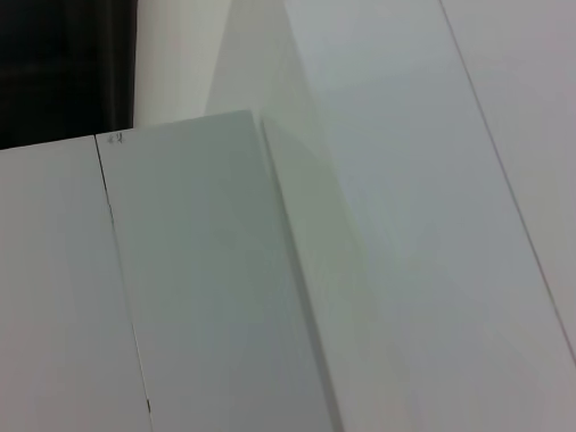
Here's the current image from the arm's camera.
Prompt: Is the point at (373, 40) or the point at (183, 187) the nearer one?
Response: The point at (373, 40)

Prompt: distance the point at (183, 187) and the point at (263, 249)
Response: 0.22 m

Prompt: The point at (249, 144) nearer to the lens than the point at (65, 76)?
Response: Yes

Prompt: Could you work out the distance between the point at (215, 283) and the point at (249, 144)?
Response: 0.32 m

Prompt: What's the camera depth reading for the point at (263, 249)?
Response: 1.45 m

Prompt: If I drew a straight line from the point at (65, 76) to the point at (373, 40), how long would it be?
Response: 3.85 m

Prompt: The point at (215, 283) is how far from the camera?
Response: 1.42 m

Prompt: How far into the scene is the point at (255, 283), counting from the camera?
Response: 1.43 m

